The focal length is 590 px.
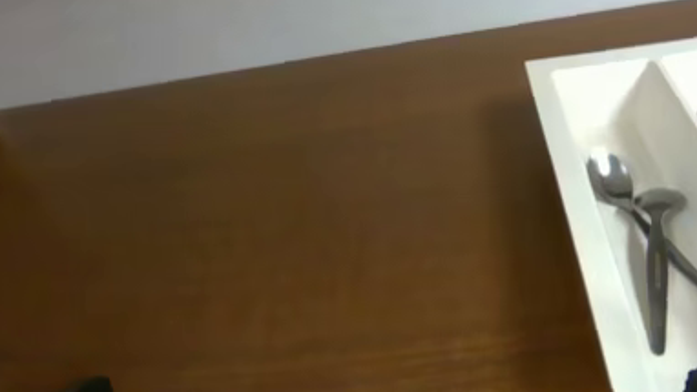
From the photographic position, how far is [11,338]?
0.417 m

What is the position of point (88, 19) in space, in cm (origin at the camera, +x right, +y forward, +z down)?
(-27.1, 64.5, -18.6)

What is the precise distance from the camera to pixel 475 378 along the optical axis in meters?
0.307

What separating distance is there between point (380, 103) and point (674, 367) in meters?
0.340

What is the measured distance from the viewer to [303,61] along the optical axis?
649 millimetres

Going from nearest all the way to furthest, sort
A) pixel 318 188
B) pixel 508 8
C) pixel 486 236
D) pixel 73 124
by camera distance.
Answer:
1. pixel 486 236
2. pixel 318 188
3. pixel 508 8
4. pixel 73 124

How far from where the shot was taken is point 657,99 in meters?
0.402

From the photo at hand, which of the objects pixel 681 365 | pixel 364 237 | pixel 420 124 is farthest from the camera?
pixel 420 124

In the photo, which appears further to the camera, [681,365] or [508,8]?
[508,8]

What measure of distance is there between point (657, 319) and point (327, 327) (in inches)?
7.32

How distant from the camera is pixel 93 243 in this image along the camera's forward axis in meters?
0.480

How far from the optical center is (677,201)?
35.3 cm

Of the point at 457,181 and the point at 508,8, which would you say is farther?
the point at 508,8

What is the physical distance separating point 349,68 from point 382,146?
153 mm

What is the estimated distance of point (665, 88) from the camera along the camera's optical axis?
1.281 feet

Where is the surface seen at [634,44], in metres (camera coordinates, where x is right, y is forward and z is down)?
(0.264, 0.524, -0.140)

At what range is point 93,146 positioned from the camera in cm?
60.2

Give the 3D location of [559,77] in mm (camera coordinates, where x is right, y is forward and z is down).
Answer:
(159, 432, -89)

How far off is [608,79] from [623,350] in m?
0.253

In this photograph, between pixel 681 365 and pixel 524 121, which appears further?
pixel 524 121

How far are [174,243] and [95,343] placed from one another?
91 mm

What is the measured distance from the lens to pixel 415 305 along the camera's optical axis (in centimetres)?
35.3

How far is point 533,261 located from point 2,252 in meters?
0.414
